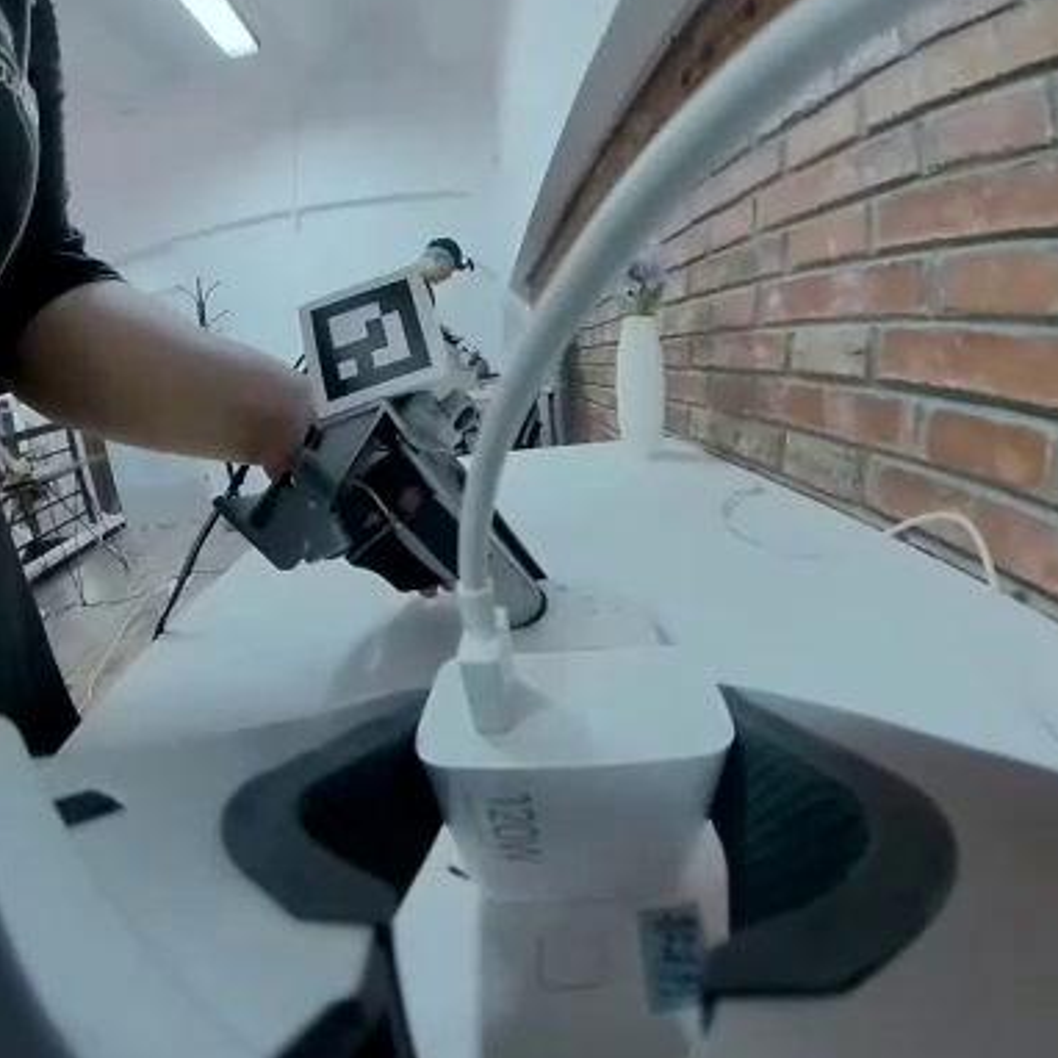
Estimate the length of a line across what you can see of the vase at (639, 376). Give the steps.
Physical span ≈ 19.8 cm
Edges: (639, 317), (639, 447)
Span in the image = 447 − 317 = 130 px
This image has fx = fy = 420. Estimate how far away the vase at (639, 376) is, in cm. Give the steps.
Distance = focal length × physical span / span in the image = 420 × 19.8 / 130 = 64.0 cm
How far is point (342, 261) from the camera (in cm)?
238.1
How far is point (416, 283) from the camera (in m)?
0.19
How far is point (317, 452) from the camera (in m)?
0.18
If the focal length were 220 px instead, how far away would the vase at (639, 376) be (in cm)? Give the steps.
Distance = focal length × physical span / span in the image = 220 × 19.8 / 130 = 33.5 cm
